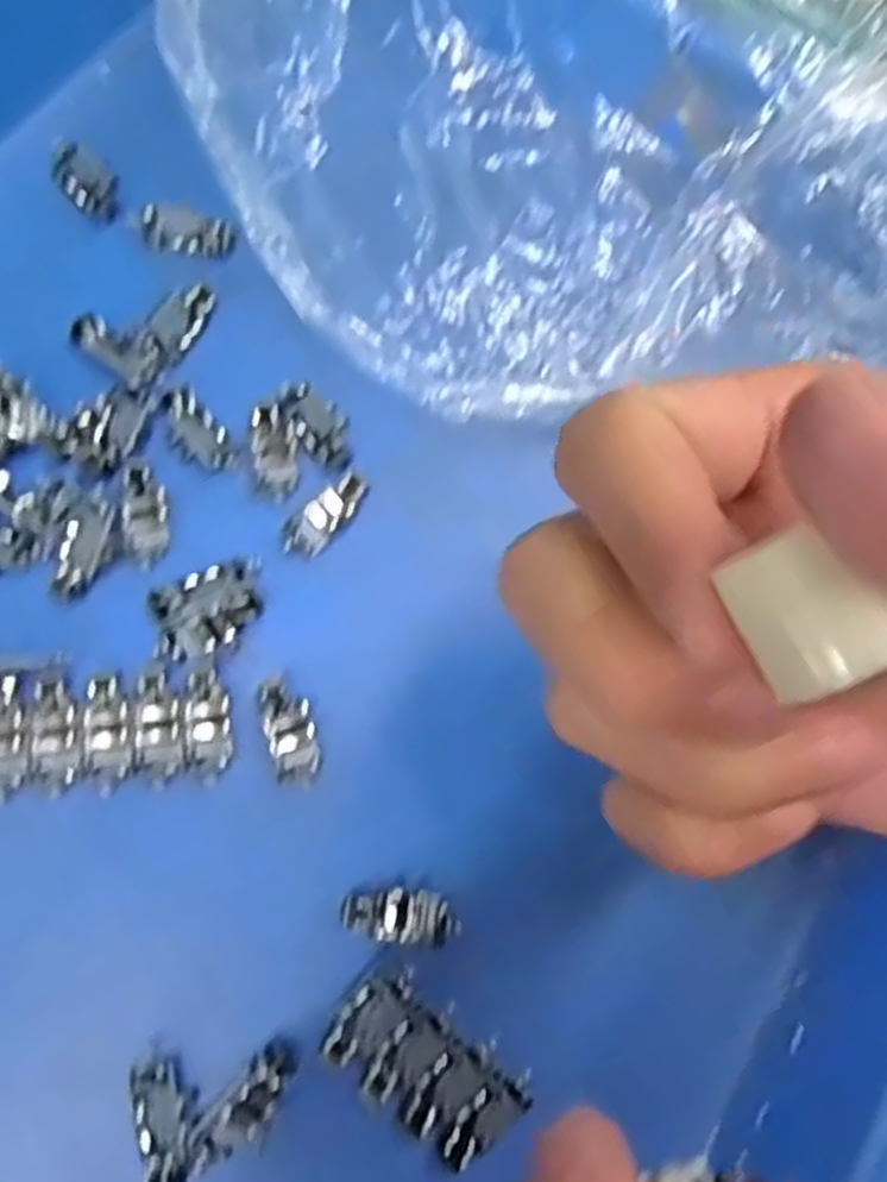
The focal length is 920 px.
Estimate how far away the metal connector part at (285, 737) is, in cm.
21.0
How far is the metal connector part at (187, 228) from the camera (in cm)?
24.5
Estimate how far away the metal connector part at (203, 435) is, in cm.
22.6
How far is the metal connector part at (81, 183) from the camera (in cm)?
24.6
